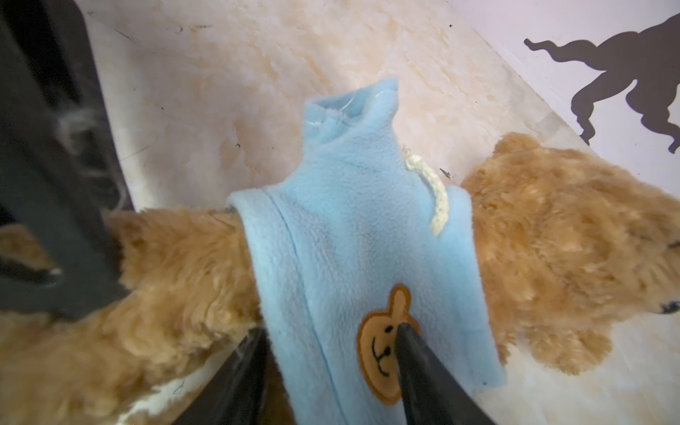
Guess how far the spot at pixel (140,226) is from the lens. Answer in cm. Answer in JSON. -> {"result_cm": 7.7}
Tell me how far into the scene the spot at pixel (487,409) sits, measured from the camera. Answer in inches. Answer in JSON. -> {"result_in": 6.4}
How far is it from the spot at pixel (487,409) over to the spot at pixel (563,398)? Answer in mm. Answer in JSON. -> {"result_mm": 72}
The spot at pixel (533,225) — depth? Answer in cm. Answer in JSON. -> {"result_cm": 12.5}
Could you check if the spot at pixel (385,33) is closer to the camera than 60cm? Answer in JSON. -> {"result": true}
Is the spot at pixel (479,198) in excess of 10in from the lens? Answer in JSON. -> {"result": false}
